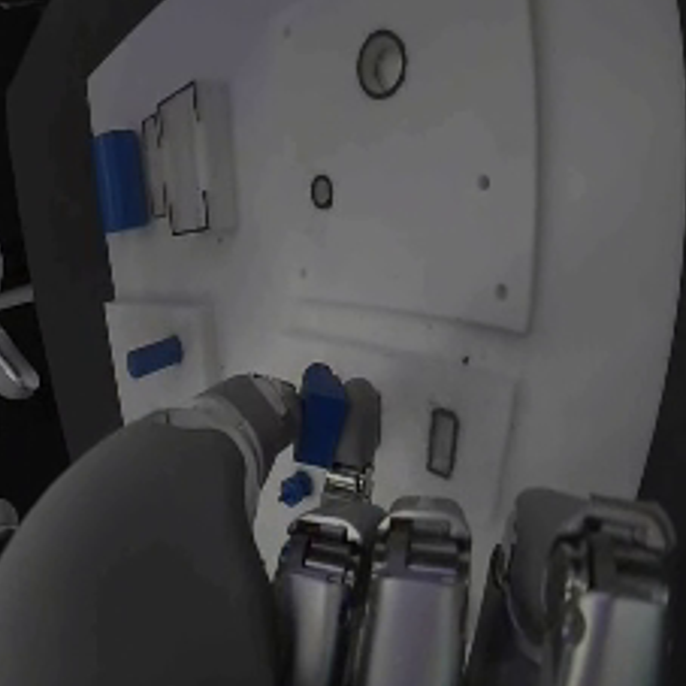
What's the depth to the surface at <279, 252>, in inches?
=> 8.5
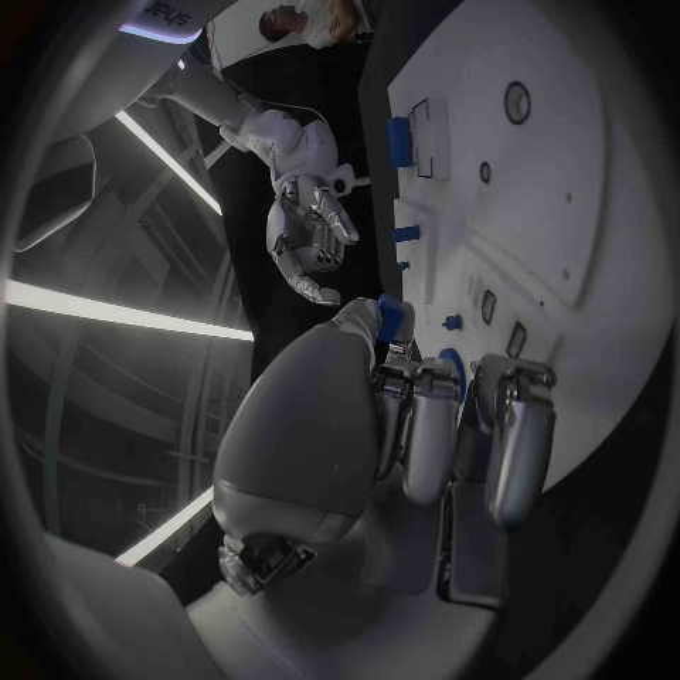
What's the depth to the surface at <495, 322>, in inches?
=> 4.9
